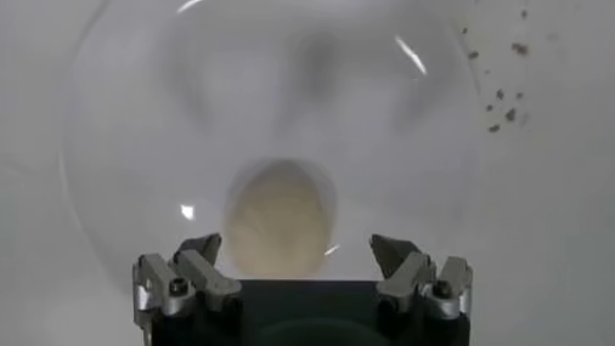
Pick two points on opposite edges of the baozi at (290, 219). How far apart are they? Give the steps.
True span ≈ 8.5 cm
Opposite edges: (225, 219), (332, 219)
Span in the image = 332 - 225 = 107 px
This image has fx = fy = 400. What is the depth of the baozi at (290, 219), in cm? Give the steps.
Depth = focal length · true span / span in the image = 400 · 8.5 / 107 = 31.8 cm
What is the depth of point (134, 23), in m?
0.293
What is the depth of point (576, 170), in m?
0.336
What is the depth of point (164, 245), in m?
0.309
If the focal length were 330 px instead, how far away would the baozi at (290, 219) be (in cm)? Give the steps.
Depth = focal length · true span / span in the image = 330 · 8.5 / 107 = 26.2 cm
